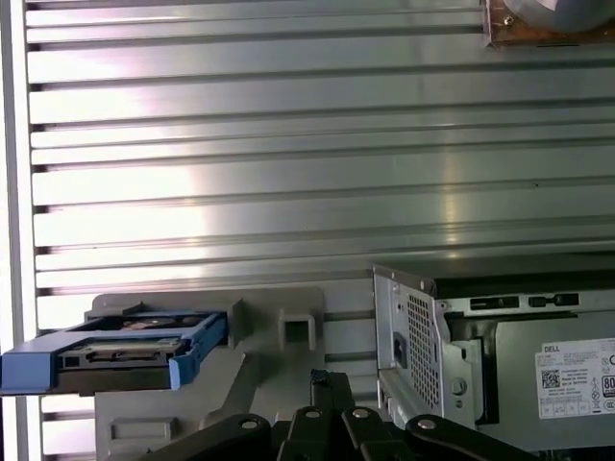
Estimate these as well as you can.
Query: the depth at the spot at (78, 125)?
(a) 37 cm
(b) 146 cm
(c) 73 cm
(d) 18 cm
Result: a
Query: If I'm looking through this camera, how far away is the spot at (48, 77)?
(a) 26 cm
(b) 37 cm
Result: b
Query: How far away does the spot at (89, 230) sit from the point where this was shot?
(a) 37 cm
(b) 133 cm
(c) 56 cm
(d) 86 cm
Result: a
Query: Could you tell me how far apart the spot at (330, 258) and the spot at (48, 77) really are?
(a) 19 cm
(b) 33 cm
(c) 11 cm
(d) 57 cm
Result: b
